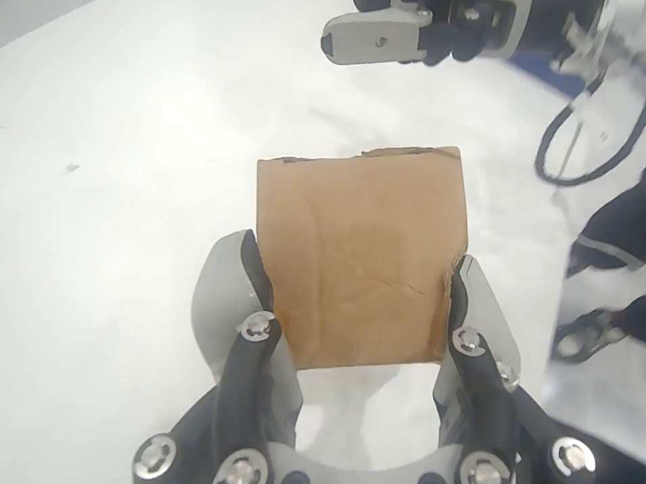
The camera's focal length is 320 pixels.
The carton is roughly 0.077 m across.
